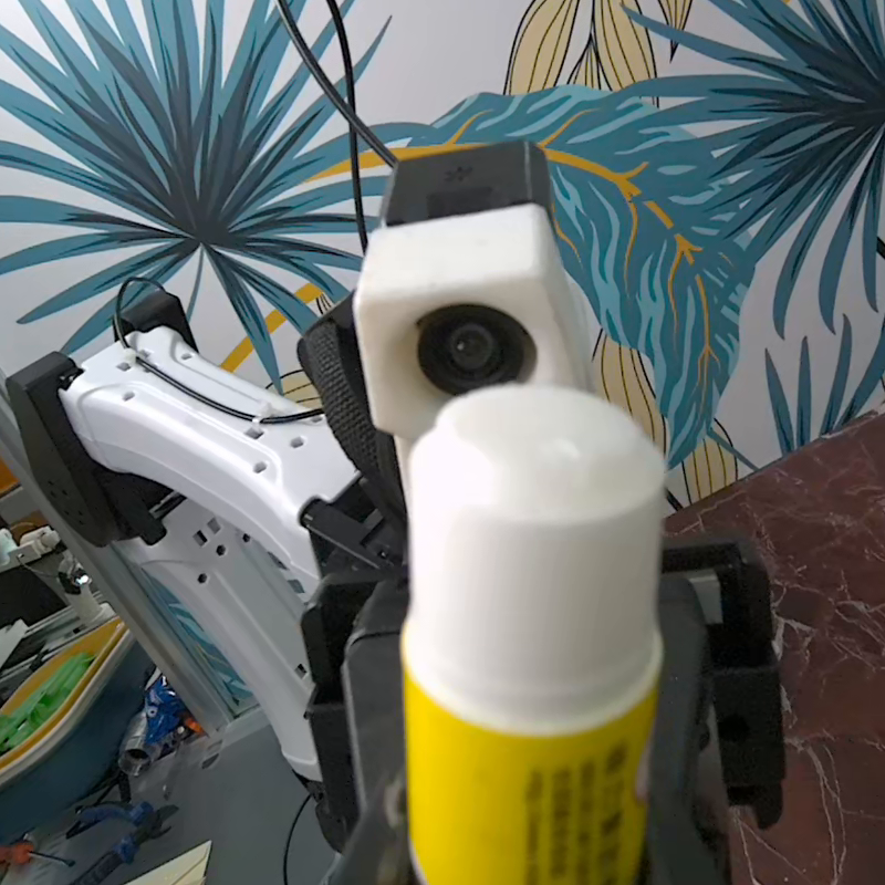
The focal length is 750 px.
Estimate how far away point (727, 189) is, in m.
0.773
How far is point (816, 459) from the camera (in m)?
0.781
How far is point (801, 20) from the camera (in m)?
0.731
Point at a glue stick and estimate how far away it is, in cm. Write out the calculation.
Position in the image: (553, 792)
Endpoints: (405, 716), (650, 723)
Apparent size = sqrt((650 - 405)^2 + (723 - 716)^2) = 245 px
Actual size ≈ 2.2 cm
Depth = focal length * actual size / apparent size = 750 * 2.2 / 245 = 6.7 cm
